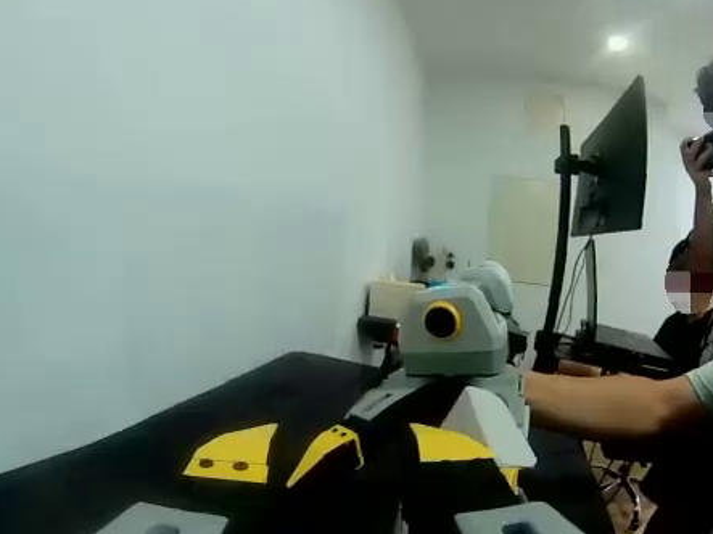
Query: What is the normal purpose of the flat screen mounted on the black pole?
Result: It is normally used to display visual information, such as images or the output of a computer.
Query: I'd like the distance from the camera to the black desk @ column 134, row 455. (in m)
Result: Estimated at 0.33 meters.
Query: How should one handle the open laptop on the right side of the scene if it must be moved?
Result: It should be closed gently, any attached cables should be disconnected, and it should be lifted by its base with both hands.
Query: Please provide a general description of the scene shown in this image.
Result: The image shows an indoor room with pale walls and a black work surface, on which grey and white robotic equipment is visible. Yellow-tipped gripper fingers appear in the foreground, and a person's arm reaches in from the right. A screen mounted on a black pole and other people are partly visible on the right side.
